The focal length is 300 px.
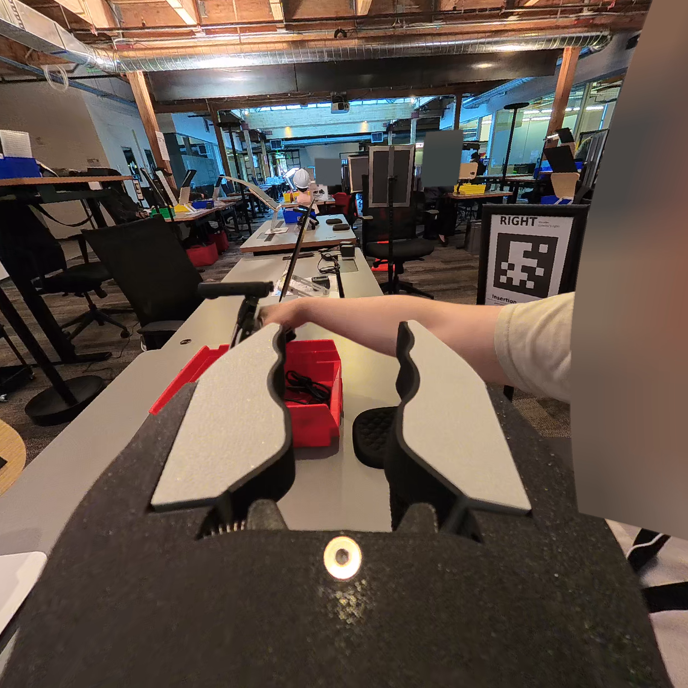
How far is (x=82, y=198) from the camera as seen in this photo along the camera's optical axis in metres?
2.160

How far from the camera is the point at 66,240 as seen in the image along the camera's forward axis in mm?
4330

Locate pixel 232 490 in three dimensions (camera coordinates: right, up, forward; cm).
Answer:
(-2.3, -3.0, 6.3)

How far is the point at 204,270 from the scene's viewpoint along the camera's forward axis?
14.450 feet

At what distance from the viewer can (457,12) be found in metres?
4.355

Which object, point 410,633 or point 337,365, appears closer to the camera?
point 410,633

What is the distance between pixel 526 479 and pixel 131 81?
725.1 centimetres

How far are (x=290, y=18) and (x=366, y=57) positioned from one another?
1.227m

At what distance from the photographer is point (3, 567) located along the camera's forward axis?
0.382 metres

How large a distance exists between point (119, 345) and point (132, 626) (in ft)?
9.894

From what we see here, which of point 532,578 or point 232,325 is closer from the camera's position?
point 532,578

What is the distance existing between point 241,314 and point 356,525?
39.3cm

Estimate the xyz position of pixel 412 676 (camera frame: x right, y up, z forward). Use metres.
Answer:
(0.009, -0.042, 0.038)

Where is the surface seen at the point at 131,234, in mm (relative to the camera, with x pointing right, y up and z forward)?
(-953, 492, 1371)

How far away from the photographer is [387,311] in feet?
1.469

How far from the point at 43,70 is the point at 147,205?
136.16 inches

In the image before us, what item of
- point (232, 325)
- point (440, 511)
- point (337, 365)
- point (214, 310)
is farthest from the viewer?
point (214, 310)

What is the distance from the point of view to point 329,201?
3.952m

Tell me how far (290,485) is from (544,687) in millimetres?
55

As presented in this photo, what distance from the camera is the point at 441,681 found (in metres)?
0.038

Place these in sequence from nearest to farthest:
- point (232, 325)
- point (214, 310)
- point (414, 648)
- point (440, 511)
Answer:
1. point (414, 648)
2. point (440, 511)
3. point (232, 325)
4. point (214, 310)

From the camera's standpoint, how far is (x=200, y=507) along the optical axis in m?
0.060

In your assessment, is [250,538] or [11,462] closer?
[250,538]
